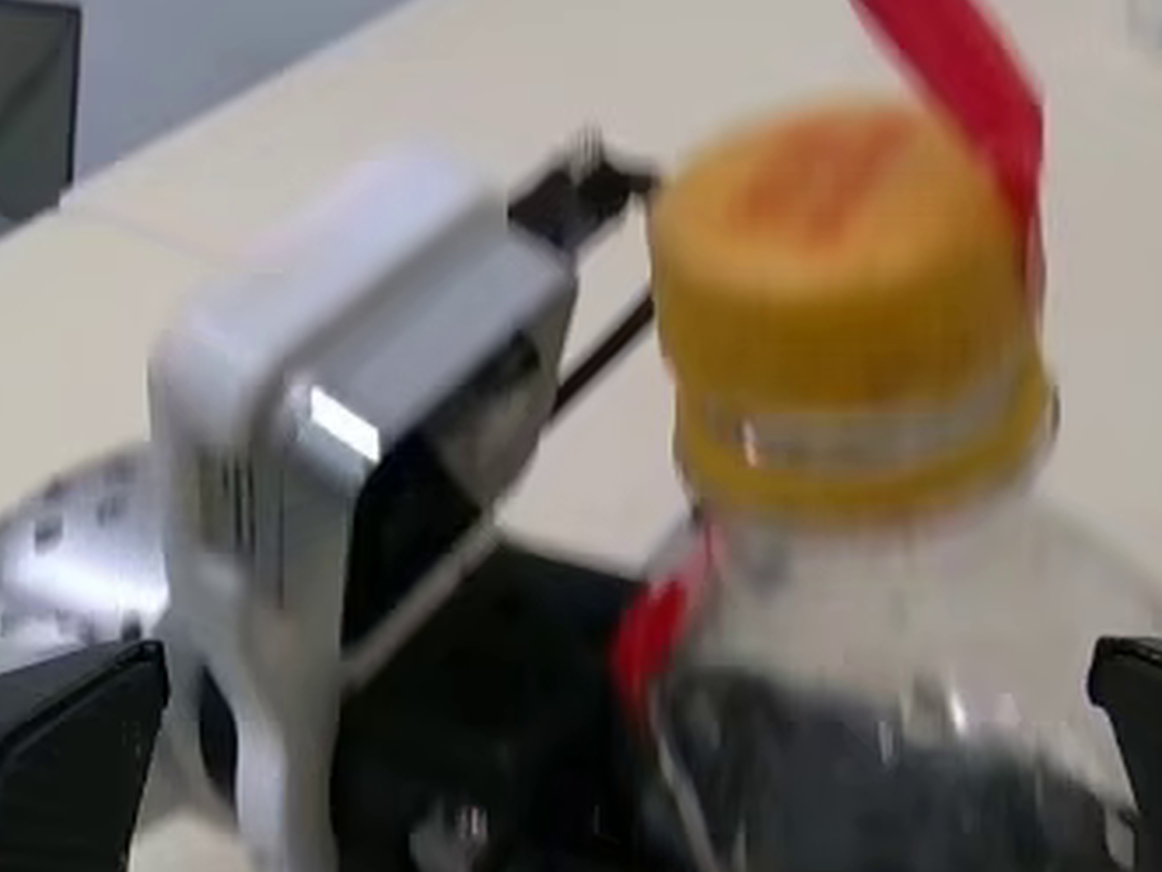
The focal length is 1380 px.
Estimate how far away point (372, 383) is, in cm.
14.7
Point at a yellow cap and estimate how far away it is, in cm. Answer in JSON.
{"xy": [845, 327], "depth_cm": 10.7}
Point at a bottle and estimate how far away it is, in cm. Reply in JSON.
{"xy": [901, 439], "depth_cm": 11.3}
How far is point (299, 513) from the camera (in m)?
0.151
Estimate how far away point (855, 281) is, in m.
0.106
